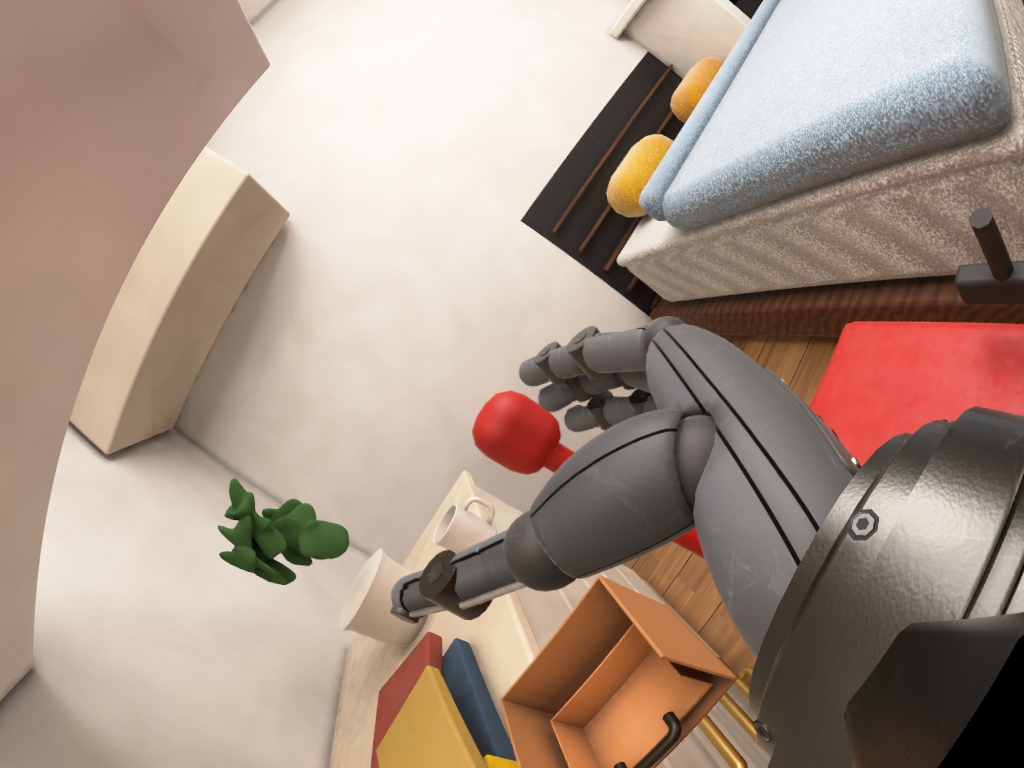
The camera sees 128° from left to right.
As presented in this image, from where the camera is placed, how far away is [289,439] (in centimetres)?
200.8

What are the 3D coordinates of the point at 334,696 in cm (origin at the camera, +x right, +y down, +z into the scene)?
(-54.1, 95.3, 110.5)

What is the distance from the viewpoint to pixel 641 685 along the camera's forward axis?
0.333 meters

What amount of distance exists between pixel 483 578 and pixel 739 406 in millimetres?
66

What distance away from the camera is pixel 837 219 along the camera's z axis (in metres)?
0.858

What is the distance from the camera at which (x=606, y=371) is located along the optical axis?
0.146 meters

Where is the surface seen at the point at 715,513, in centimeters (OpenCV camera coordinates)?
(3.2, 2.0, 6.5)

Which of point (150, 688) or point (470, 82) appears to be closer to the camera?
point (150, 688)

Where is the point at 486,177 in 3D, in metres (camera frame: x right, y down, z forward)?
(-0.123, -0.997, 2.067)

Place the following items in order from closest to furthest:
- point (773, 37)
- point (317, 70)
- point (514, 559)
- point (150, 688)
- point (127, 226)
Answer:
point (514, 559)
point (127, 226)
point (150, 688)
point (773, 37)
point (317, 70)

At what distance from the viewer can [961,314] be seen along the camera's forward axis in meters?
0.699

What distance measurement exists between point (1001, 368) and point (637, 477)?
714mm

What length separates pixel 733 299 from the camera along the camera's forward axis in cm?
162.6

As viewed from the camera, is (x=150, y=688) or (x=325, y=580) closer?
(x=150, y=688)

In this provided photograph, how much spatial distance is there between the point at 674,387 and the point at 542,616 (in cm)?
73.9

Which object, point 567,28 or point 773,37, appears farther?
point 567,28

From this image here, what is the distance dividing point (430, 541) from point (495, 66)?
2248mm

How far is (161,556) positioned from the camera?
3.686 feet

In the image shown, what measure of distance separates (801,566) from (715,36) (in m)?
2.724

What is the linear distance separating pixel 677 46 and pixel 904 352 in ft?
7.737

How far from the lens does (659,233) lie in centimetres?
167.6

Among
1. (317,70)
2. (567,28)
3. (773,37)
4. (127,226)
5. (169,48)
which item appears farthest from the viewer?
(567,28)

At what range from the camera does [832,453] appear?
0.200ft
